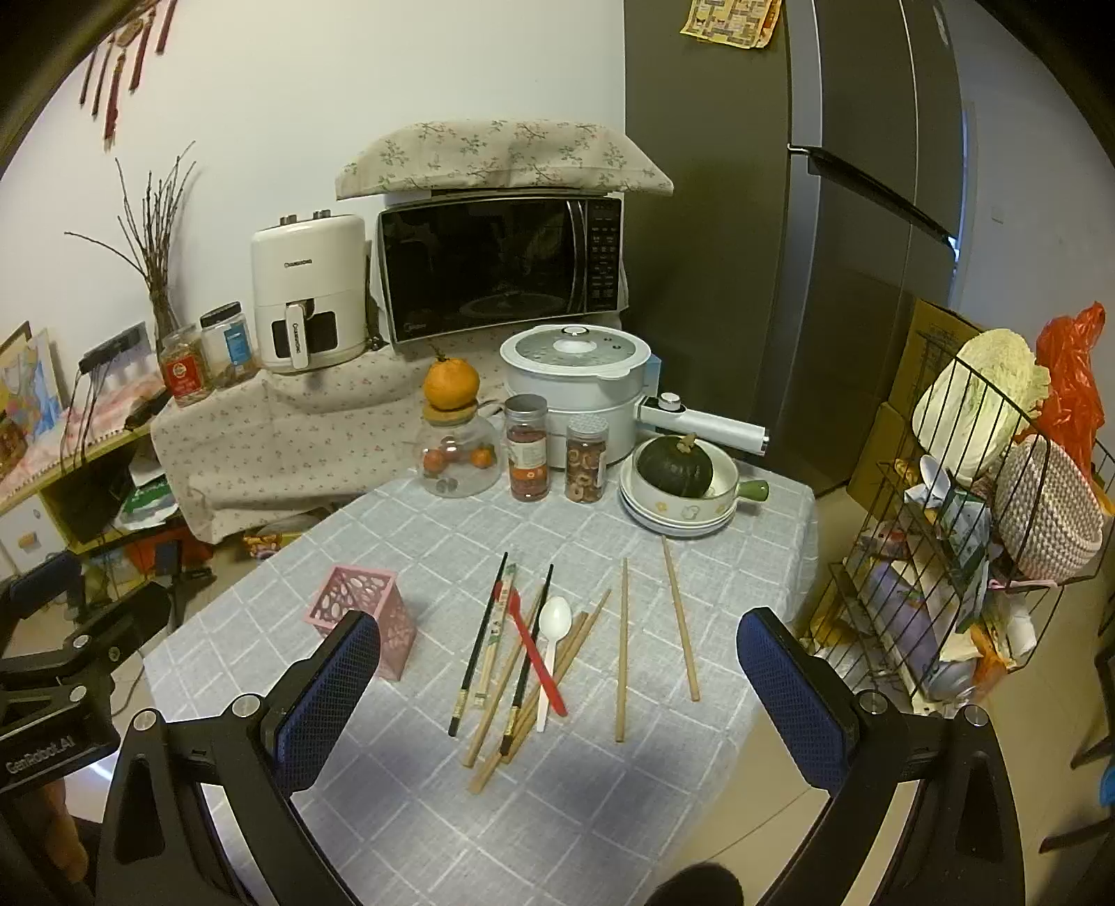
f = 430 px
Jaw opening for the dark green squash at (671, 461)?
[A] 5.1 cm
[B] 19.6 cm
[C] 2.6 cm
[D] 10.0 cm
[D]
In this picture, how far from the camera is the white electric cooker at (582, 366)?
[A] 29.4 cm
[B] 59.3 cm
[B]
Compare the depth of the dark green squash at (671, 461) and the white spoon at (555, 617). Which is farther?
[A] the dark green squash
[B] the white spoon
[A]
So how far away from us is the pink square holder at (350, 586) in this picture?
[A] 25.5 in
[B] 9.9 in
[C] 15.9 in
[C]
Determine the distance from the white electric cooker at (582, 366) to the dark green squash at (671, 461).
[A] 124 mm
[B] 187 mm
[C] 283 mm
[B]
